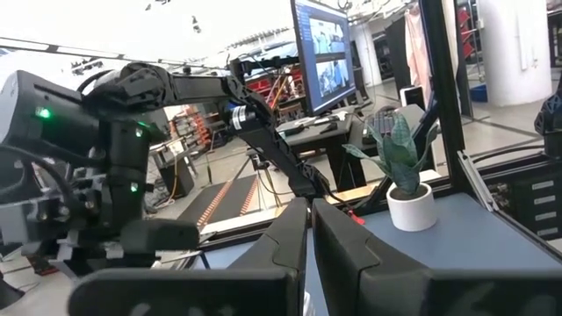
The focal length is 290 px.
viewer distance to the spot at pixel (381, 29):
4.589 m
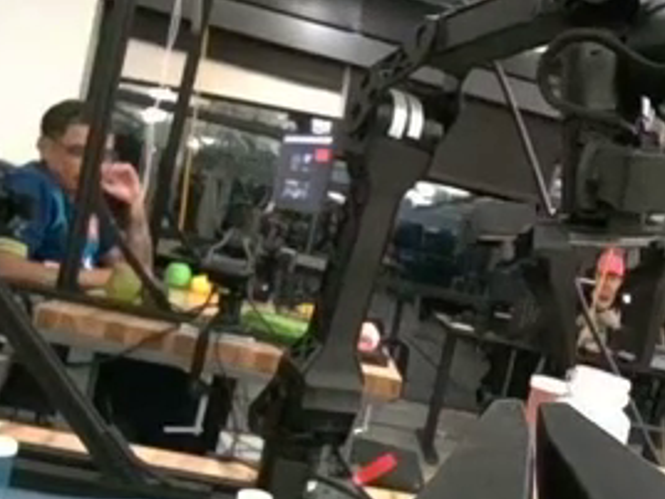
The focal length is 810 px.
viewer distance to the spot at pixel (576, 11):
0.531 m
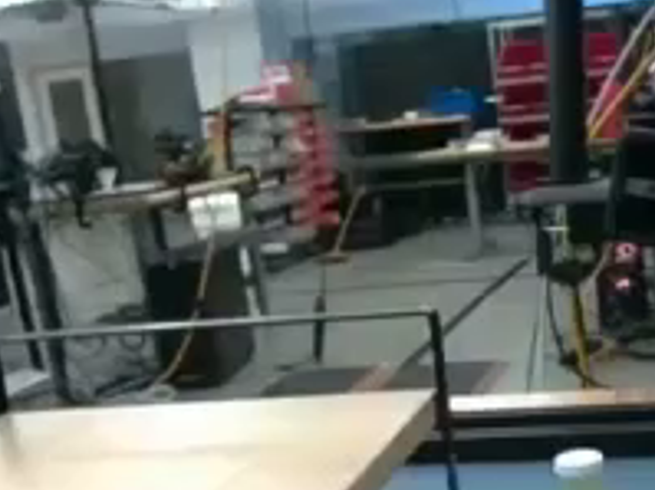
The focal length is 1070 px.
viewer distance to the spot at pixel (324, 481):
0.355 m
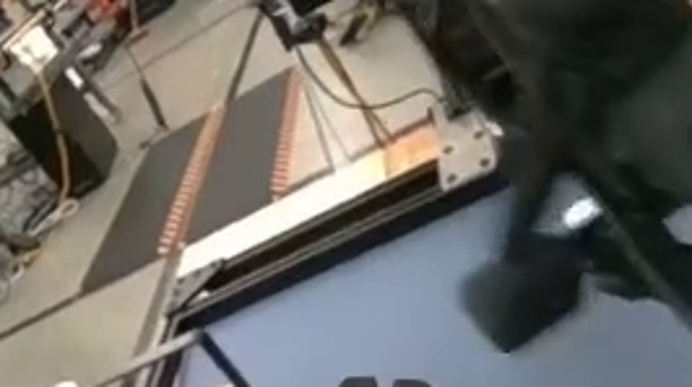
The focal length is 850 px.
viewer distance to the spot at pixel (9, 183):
4.321 m
